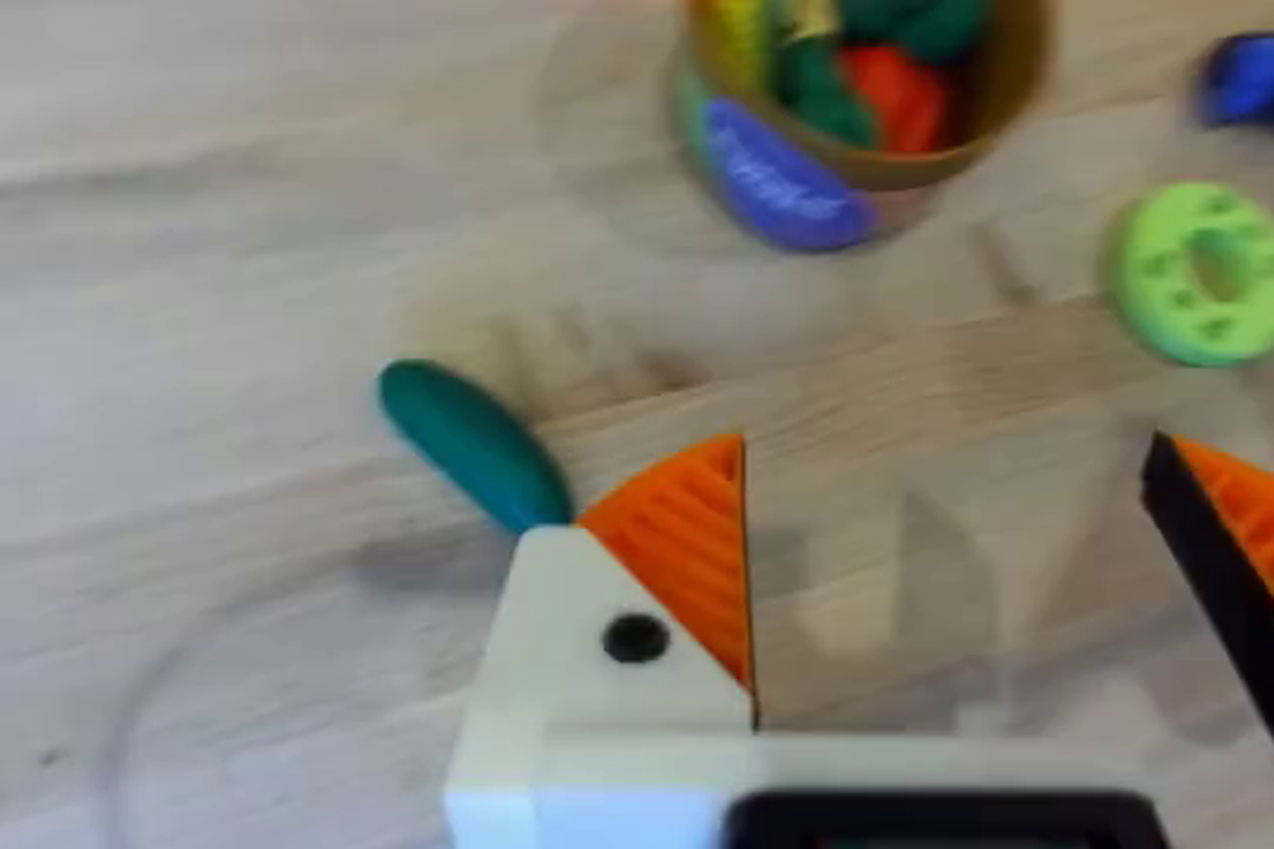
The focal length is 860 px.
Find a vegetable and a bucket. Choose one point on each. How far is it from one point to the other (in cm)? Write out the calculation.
Vegetable: at (473, 442), depth ≈ 31.0 cm
Bucket: at (855, 107), depth ≈ 31.4 cm
Difference in the image plane ≈ 18.5 cm
Depth difference = 31.4 - 31.0 = 0.4 cm
Total distance = √(difference in the image plane² + depth difference²) = √(18.5² + 0.4²) = 18.5 cm
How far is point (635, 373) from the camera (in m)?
0.355
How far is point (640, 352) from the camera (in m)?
0.358
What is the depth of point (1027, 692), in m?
0.360
